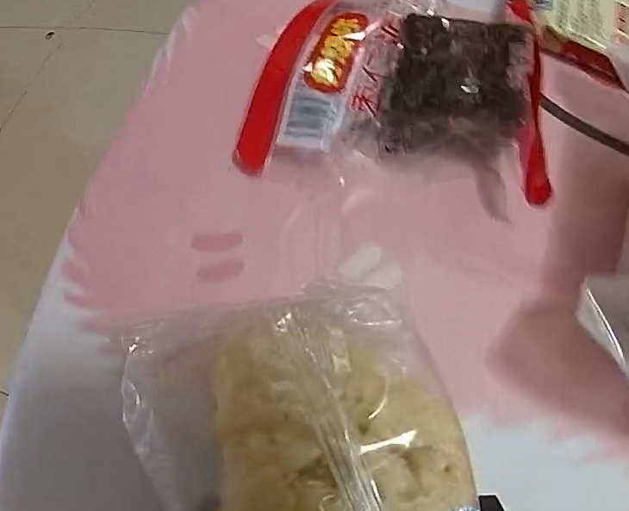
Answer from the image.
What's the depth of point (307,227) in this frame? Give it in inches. The camera is separated from point (307,227) by 6.0 in.
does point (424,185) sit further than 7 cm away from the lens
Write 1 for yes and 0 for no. 1
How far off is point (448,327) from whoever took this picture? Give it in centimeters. Relative to the camera, point (448,327) sits at a depth of 14.1 cm.
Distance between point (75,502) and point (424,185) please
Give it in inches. The distance of point (75,502) from point (424,185) is about 5.4 in.
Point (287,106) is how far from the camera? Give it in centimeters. From where the picture was taken, point (287,106) is about 16.4 cm away.
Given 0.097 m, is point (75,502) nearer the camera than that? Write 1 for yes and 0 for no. 0
